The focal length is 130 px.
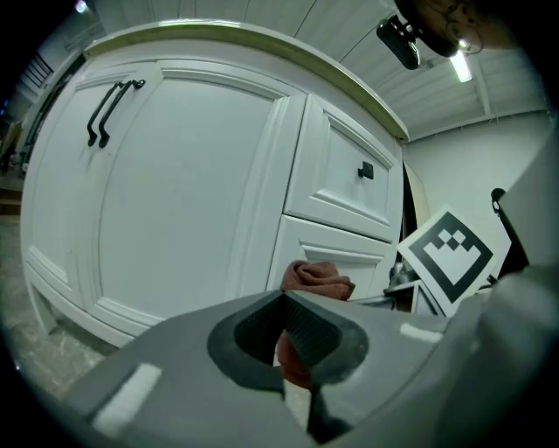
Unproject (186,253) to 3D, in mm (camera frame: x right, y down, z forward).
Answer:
(-108, 33, 132)

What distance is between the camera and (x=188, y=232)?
133 millimetres

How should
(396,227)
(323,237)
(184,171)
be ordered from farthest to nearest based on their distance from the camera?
(396,227), (323,237), (184,171)

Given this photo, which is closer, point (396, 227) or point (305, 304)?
point (305, 304)

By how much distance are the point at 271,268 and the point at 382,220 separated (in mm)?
251

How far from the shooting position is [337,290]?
0.11 meters

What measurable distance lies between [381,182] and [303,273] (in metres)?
0.28

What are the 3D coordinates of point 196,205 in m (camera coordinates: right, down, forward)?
(-0.096, -0.022, 0.135)

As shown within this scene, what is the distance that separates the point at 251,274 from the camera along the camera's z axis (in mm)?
156

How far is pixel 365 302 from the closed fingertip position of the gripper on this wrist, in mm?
66

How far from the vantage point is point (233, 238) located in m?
0.15

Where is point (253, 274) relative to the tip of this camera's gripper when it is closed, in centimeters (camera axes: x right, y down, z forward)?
(-4.0, 0.9, 4.6)

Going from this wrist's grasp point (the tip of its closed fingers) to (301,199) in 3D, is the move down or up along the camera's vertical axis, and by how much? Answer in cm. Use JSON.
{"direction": "up", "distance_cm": 8.7}

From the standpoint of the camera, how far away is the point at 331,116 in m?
0.18

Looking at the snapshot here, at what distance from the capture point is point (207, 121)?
0.435 ft

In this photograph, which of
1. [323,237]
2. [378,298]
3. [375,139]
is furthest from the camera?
[375,139]

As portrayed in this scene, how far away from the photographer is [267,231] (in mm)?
161

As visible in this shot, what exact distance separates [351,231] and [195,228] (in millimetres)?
234

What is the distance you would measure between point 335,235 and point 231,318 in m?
0.18

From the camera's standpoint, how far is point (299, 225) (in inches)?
6.72

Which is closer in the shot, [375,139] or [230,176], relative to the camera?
[230,176]

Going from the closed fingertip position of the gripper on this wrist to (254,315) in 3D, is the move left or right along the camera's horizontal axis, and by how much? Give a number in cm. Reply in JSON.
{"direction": "left", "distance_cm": 2.4}

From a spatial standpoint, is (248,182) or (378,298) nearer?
(378,298)

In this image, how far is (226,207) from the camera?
0.484 ft

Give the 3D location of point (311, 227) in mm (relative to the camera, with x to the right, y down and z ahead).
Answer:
(43, 5, 178)

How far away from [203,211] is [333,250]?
188mm

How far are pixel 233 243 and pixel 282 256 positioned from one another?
0.06m
